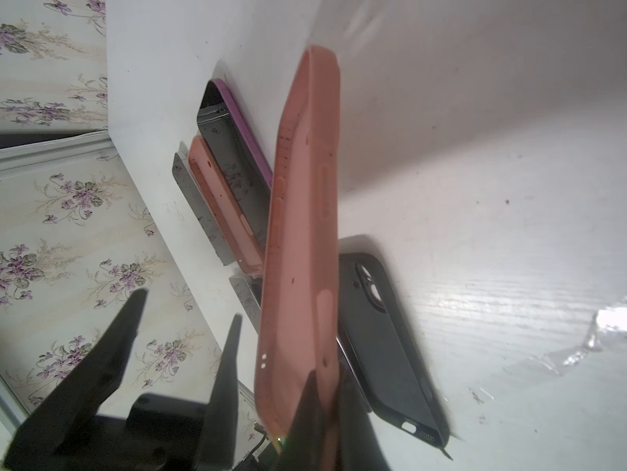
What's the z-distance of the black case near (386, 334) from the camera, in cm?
19.0
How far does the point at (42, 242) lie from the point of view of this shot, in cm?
64.9
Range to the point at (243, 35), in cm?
18.1
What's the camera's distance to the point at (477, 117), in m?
0.101
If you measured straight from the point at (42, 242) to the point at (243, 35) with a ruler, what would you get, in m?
0.763
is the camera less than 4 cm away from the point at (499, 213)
No.
